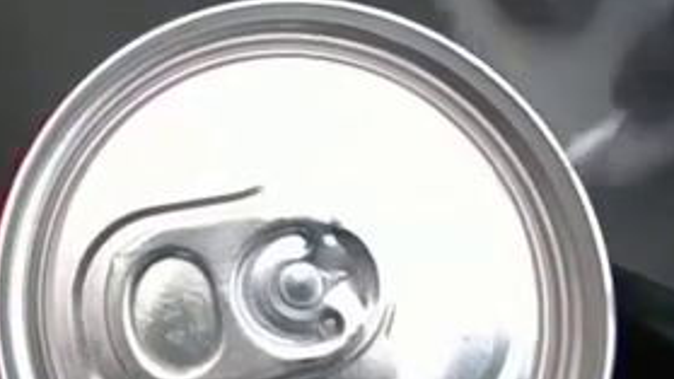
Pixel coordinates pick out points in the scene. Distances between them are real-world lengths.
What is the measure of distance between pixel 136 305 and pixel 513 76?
8.79 inches

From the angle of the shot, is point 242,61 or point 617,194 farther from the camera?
point 617,194

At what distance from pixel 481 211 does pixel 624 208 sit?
20.0 cm

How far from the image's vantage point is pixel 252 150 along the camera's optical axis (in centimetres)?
7.3

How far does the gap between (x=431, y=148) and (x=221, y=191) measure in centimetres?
2.1

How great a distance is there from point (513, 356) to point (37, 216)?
44mm

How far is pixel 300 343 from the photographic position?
2.77 inches

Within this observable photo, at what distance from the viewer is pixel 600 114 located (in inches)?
10.67

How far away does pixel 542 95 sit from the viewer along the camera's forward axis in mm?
272

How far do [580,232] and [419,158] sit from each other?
1.6 centimetres

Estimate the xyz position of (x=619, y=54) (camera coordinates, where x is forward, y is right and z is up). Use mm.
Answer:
(278, 91, 45)

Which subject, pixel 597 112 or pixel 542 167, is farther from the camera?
pixel 597 112

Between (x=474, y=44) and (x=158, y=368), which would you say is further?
(x=474, y=44)

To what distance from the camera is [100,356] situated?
0.218ft

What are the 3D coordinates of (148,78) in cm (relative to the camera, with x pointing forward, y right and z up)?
(7.3, -1.8, 1.1)

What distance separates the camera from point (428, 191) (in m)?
0.076

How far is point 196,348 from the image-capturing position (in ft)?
0.224

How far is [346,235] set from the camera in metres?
0.074

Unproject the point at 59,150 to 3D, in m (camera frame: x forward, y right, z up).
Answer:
(0.070, -0.026, 0.003)

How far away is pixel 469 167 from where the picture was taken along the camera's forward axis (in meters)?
0.078
